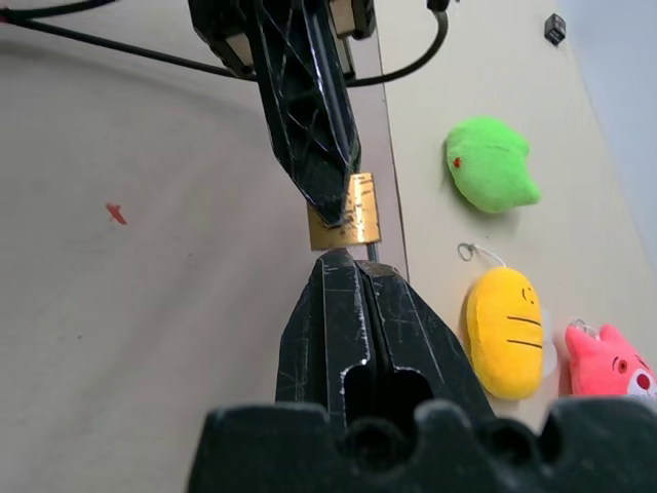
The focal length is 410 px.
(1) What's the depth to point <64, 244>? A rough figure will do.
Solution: Approximately 218 millimetres
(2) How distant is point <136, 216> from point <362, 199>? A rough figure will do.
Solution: Approximately 166 millimetres
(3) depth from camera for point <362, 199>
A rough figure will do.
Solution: Approximately 130 millimetres
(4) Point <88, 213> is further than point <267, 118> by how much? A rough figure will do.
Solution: Approximately 100 millimetres
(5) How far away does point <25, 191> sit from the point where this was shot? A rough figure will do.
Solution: Approximately 218 millimetres
